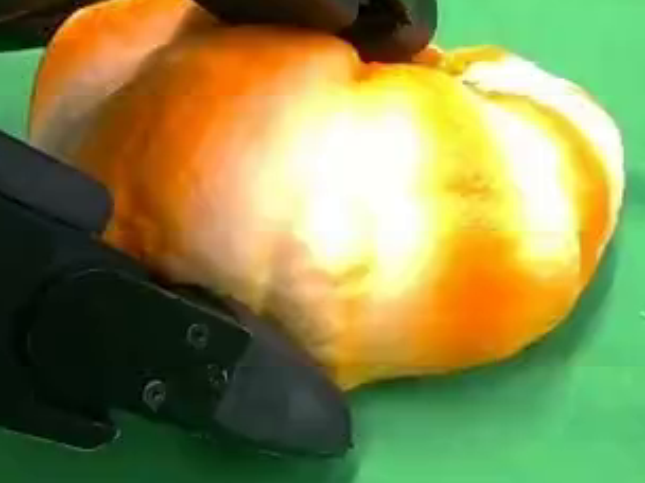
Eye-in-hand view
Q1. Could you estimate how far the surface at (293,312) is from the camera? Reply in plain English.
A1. The camera is 0.120 metres from the surface at (293,312).

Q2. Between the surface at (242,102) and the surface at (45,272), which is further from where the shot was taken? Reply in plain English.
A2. Looks like the surface at (242,102).

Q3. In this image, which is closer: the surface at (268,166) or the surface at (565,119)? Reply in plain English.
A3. The closer one is the surface at (268,166).

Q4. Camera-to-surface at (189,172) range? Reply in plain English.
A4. Its depth is about 0.117 metres.

